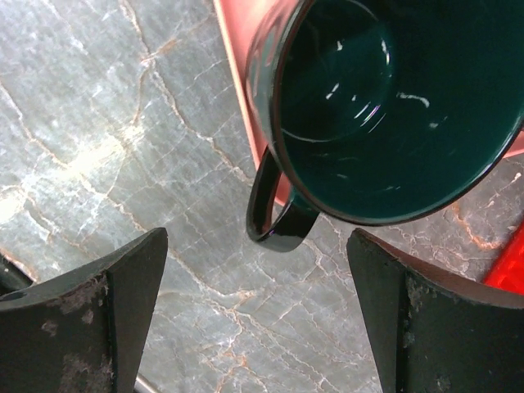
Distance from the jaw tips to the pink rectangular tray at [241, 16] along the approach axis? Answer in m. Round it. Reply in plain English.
To be level with the pink rectangular tray at [241, 16], the gripper must still advance 0.08 m.

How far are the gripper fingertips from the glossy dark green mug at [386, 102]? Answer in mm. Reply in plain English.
Measured at the fingertips, my distance to the glossy dark green mug at [386, 102] is 96 mm.

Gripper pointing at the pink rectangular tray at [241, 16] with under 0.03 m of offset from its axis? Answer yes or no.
No

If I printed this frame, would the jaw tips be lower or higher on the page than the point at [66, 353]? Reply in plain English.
The jaw tips are higher in the frame.

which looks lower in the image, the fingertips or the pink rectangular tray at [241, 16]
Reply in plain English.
The fingertips are lower in the image.

